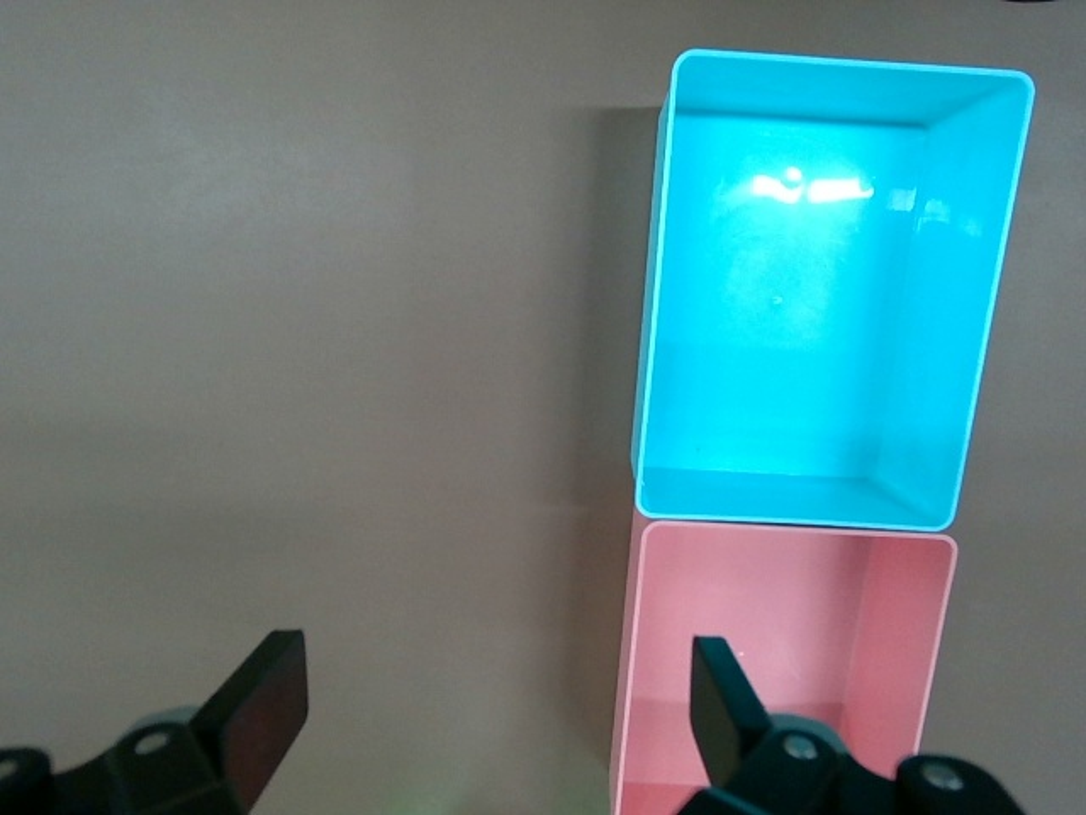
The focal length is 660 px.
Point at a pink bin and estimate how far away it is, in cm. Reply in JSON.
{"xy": [827, 615], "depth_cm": 60.6}
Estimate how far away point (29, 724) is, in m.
0.620
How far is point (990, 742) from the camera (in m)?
0.634
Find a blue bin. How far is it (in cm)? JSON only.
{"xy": [835, 194], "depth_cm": 53.6}
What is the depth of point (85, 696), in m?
0.615
